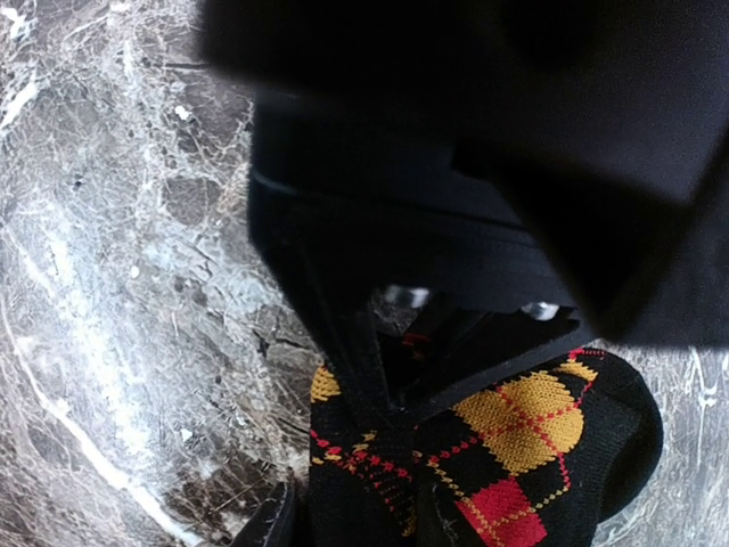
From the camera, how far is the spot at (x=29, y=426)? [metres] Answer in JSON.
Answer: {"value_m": 0.075}
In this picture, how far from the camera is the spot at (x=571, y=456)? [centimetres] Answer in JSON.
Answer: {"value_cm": 10.4}
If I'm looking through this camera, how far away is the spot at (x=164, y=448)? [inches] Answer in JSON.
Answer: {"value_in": 3.4}
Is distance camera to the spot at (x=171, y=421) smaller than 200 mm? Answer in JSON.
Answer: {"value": true}
